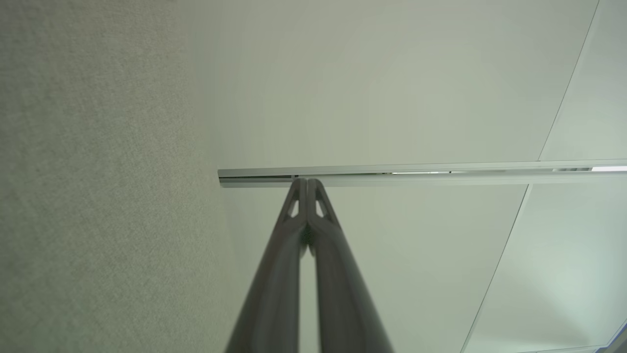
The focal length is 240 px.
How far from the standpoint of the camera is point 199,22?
1.771ft

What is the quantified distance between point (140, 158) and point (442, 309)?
1068 millimetres

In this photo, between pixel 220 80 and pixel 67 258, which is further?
pixel 220 80

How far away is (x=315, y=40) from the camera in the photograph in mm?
551

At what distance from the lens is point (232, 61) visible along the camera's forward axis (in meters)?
0.579

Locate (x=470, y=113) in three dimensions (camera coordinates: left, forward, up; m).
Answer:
(-0.403, 0.603, 0.145)

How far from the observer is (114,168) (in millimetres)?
185

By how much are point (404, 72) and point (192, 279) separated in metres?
0.589

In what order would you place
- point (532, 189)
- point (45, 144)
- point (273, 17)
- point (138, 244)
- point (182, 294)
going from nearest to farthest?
point (45, 144) → point (138, 244) → point (182, 294) → point (273, 17) → point (532, 189)

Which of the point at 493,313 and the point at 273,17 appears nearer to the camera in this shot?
the point at 273,17

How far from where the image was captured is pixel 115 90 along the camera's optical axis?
0.623 feet

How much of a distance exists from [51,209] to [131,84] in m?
0.123

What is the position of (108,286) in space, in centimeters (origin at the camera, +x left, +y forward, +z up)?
(15.3, 17.2, -8.7)

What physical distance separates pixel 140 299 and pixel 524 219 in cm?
97.7

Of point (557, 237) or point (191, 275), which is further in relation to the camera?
point (557, 237)

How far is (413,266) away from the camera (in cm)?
80.3

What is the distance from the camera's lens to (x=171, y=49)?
277mm

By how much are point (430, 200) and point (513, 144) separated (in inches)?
10.40

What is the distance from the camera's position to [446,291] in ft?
2.783

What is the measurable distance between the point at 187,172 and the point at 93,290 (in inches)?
6.24

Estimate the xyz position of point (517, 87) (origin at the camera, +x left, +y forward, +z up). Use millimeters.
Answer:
(-508, 575, 206)

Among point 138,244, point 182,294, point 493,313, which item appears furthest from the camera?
point 493,313

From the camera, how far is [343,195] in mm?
717
